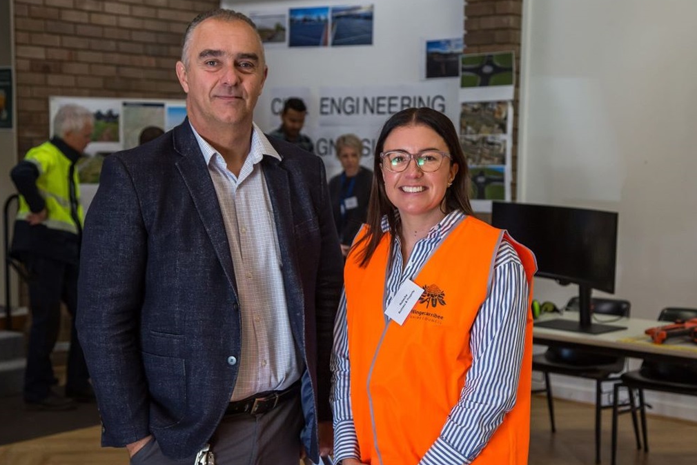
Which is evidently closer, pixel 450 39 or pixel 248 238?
pixel 248 238

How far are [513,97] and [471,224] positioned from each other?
434 cm

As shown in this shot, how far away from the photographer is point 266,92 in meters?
7.66

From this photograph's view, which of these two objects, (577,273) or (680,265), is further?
(680,265)

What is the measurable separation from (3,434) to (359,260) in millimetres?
3777

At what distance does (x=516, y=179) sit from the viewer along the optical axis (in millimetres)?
6236

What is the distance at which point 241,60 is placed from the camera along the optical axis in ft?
6.28

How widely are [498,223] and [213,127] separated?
3.16 m

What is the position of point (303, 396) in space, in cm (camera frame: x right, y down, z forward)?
(-10, 37, 209)

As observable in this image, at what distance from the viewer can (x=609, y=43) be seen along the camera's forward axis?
19.4 feet

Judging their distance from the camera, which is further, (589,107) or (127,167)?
(589,107)

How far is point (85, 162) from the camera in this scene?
665 cm

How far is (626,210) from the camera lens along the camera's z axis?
589 centimetres

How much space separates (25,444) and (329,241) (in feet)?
11.2

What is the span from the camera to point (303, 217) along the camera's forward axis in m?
2.11

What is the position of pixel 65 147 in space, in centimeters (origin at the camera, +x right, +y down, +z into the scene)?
(-172, -52, 565)

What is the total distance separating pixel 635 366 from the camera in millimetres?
5947

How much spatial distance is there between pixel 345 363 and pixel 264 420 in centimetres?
22

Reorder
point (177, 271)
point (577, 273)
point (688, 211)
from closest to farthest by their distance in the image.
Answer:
point (177, 271)
point (577, 273)
point (688, 211)

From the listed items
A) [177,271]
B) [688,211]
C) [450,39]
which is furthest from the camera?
[450,39]

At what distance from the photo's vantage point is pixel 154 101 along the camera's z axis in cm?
693

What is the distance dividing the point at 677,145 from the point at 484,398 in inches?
169

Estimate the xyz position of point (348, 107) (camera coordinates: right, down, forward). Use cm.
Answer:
(0, -97, 723)
